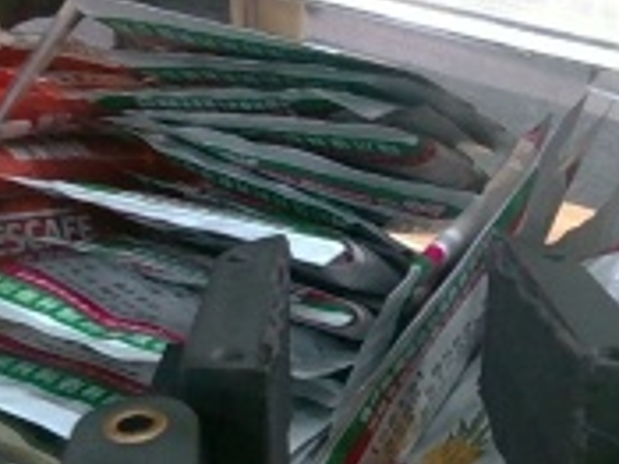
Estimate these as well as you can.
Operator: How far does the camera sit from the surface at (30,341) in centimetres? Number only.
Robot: 13.8
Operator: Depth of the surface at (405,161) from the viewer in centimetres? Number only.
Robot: 14.4
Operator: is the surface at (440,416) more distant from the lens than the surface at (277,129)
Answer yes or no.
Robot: No.
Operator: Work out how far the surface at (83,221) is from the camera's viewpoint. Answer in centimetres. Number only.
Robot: 15.9
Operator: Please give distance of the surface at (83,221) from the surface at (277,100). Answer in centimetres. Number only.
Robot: 4.9
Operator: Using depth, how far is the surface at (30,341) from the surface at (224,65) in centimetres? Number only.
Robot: 6.2
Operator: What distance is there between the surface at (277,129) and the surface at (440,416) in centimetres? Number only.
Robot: 6.4
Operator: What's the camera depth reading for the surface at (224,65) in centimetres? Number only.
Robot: 14.6
